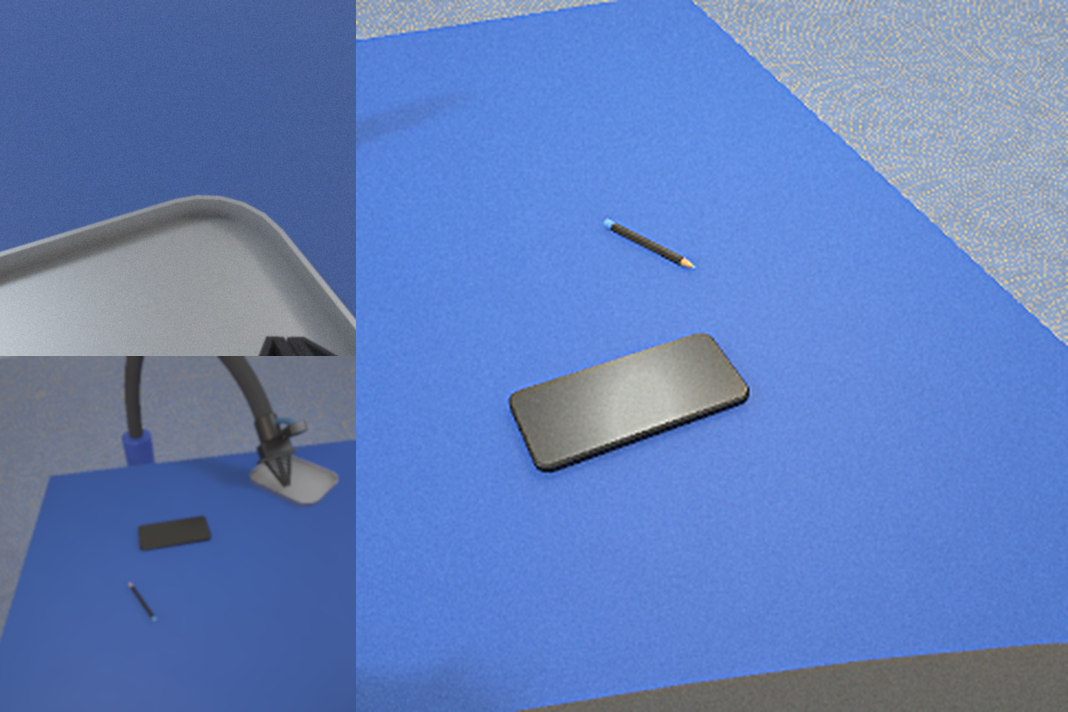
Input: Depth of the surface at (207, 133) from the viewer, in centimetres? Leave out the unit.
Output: 20.7
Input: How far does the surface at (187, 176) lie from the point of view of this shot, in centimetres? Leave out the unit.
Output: 17.8
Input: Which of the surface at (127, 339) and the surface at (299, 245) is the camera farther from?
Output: surface at (299, 245)
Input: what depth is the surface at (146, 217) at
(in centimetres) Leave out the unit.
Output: 14.5
